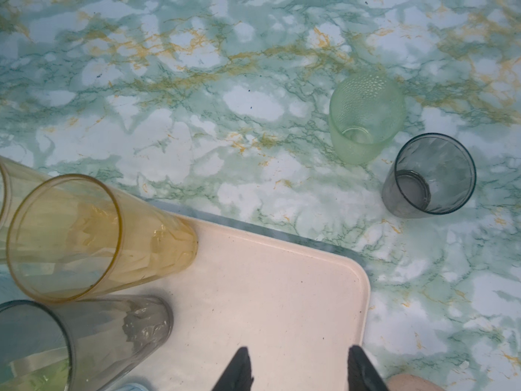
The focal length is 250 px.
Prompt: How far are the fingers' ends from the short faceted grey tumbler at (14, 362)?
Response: Around 0.220 m.

